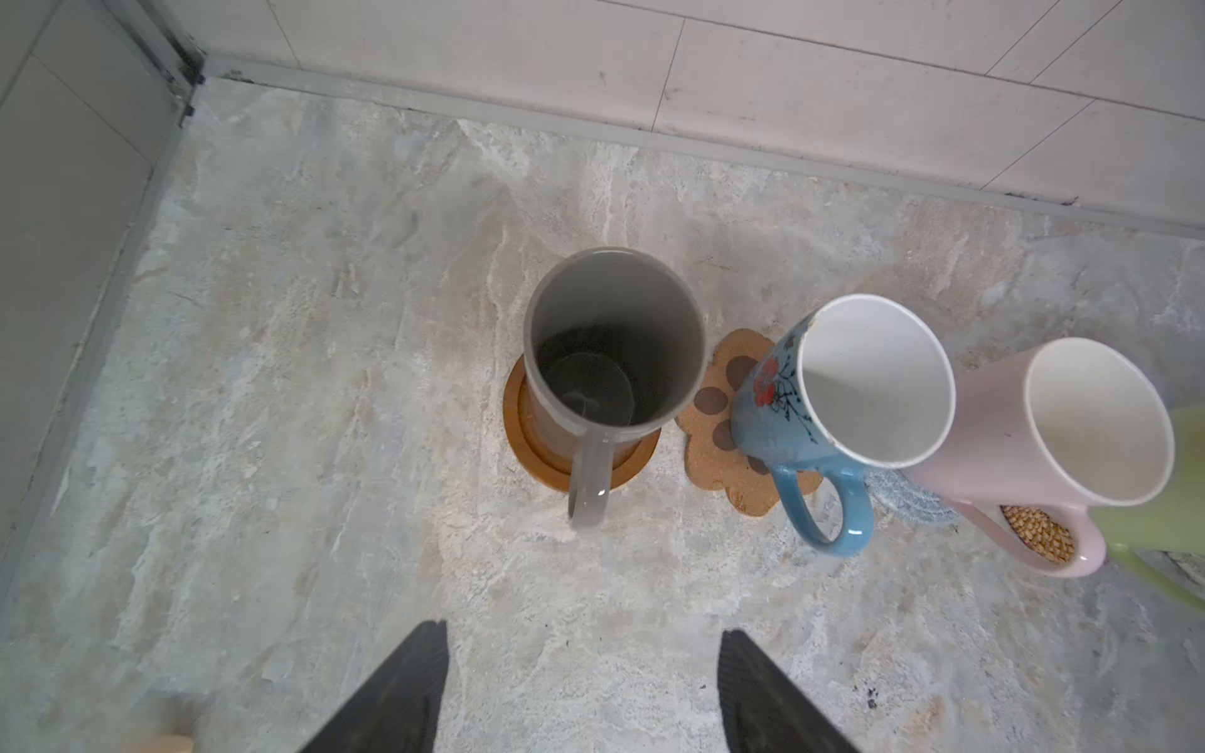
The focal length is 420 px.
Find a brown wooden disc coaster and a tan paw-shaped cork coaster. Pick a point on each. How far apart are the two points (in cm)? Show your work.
Brown wooden disc coaster: pixel (515, 418), depth ≈ 28.0 cm
Tan paw-shaped cork coaster: pixel (712, 450), depth ≈ 29.6 cm
Difference in the image plane ≈ 13.8 cm
Depth difference = 29.6 - 28.0 = 1.6 cm
Straight-line distance = √(difference in the image plane² + depth difference²) = √(13.8² + 1.6²) = 13.9 cm
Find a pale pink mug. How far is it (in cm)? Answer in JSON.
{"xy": [996, 418], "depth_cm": 23.4}
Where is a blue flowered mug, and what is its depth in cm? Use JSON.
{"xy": [776, 418], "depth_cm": 22.6}
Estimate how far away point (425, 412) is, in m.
0.285
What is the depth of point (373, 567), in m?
0.259
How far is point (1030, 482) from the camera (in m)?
0.226
